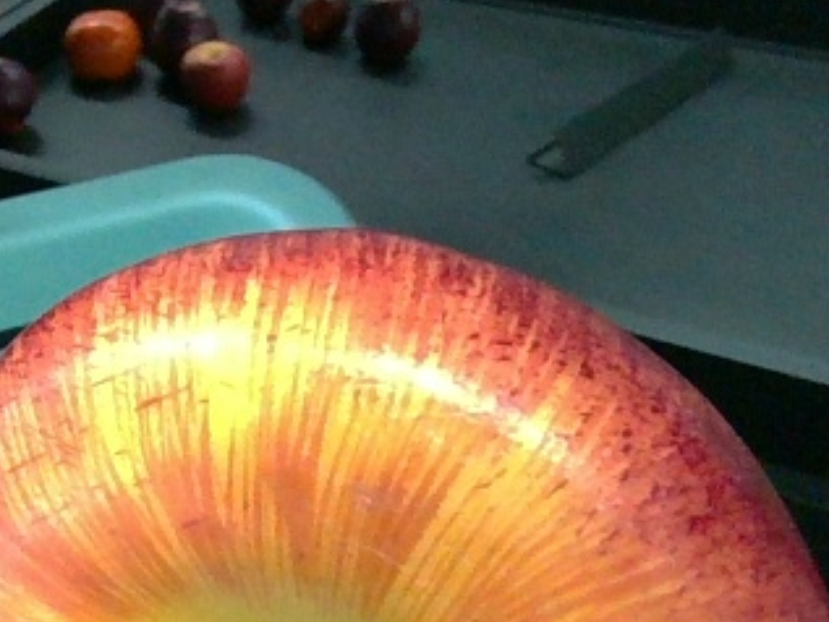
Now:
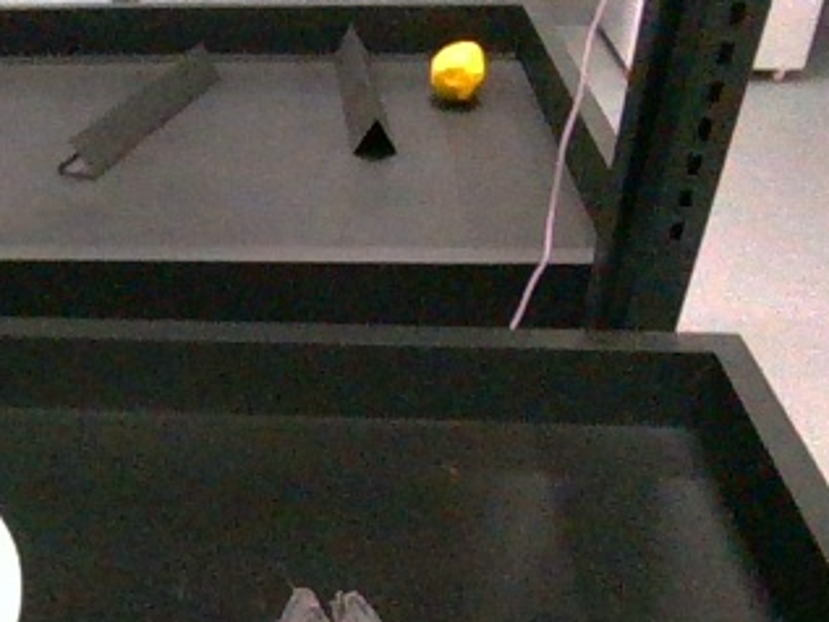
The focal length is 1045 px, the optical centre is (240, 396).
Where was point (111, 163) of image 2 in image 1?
[591, 163]
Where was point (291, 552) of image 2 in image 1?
out of view
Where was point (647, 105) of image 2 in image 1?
out of view
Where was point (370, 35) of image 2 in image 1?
out of view
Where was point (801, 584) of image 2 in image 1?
out of view
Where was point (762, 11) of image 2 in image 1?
out of view
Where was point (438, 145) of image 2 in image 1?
out of view
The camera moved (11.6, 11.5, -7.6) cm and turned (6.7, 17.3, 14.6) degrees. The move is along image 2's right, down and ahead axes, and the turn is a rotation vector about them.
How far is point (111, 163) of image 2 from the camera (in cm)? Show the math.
In image 1: (591, 163)
Lens distortion: small
Without the rotation = (591, 163) rotated by (-6.7, -17.3, -14.6) degrees = (213, 259)
Disparity in x = 213 − 111 = 102 px
Pixels from centre = 213 − 240 = -27 px
Depth = (focal length × move right − pixels from centre × move ahead) ÷ disparity = (1045 × 11.6 − (-27) × (-7.6)) ÷ 102 = (12122 − 205.2) ÷ 102 = 11916.8 ÷ 102 = 116.8 cm
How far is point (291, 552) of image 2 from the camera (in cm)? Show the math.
In image 1: out of view, so can't triangulate
Depth by eye ≈ 68.2 cm
